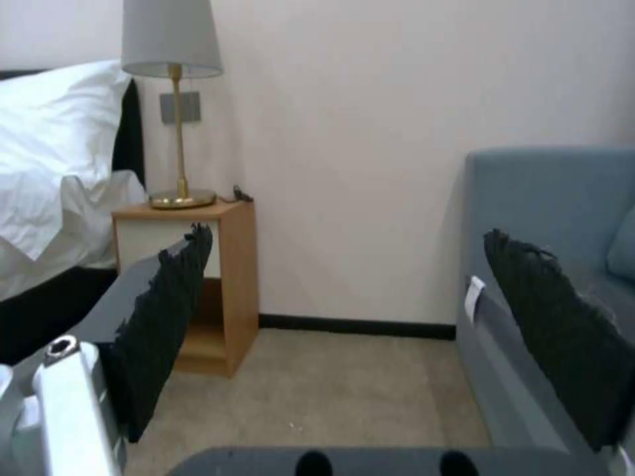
How far is the surface at 542,432 to the surface at 75,143? Reply in plain English. -> The distance is about 142.6cm.
The surface at 236,385 or the surface at 542,432, which one's closer? Reply in plain English. -> The surface at 542,432 is in front.
Depth reading at the surface at 425,147? Reply in plain English. -> Close to 120.4cm.
So how far away from us is the surface at 373,156 in this picture? Reply in plain English. -> It's 124.0cm away.
Can you tell how far the surface at 75,143 is from the camera? Reply in plain English. -> The depth is 109.6cm.
Estimate the distance between the camera and the surface at 108,167. Reply in plain English. -> Somewhere near 114.7cm.
camera to the surface at 8,98 distance pls
Reply in plain English. -> Looks like 115.5cm.
Using depth, how far is the surface at 236,385 from the surface at 373,156? Reply in plain English. -> Just about 79.4cm.
